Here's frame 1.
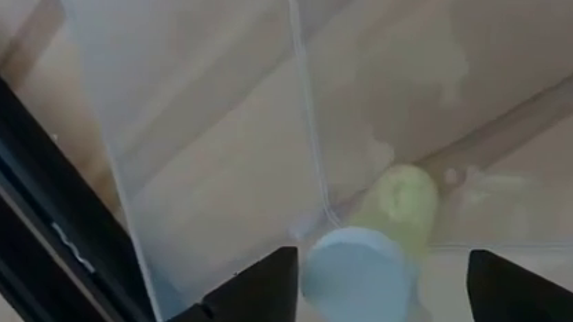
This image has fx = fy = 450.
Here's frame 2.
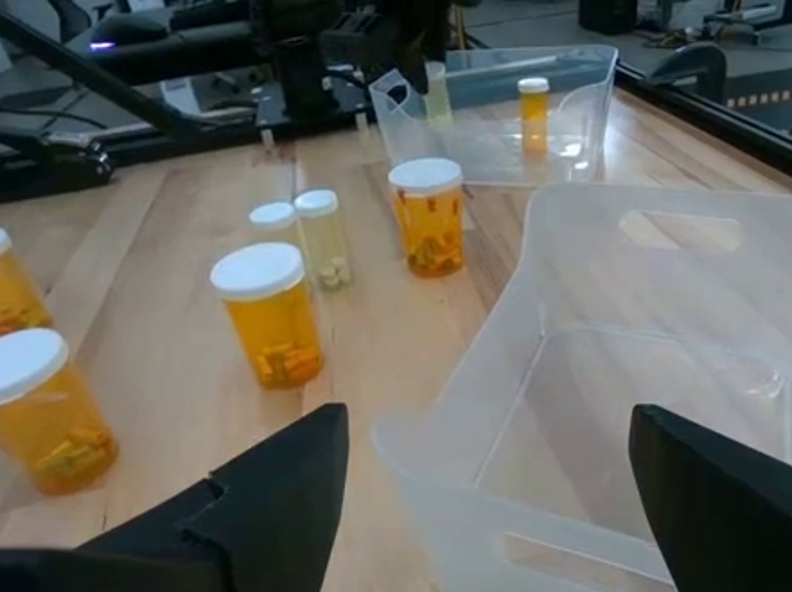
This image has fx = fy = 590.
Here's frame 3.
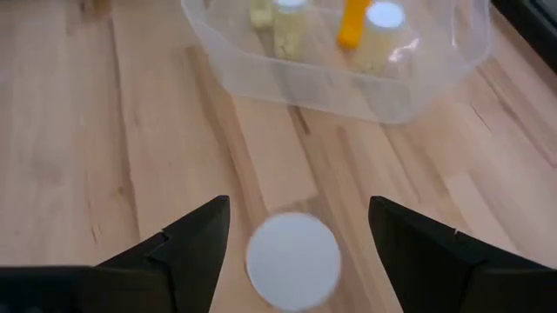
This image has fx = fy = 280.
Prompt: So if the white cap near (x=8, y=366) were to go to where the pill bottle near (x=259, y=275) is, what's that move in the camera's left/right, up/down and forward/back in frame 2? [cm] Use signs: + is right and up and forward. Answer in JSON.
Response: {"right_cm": 9.0, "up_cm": 4.1, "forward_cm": 4.1}

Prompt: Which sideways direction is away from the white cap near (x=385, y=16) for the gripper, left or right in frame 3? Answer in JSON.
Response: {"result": "left"}

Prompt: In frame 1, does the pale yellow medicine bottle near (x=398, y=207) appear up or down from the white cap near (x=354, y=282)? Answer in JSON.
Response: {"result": "up"}

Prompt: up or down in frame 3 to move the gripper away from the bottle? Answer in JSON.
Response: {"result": "down"}

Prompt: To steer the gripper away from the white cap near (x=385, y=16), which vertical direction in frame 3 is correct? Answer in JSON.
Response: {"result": "down"}

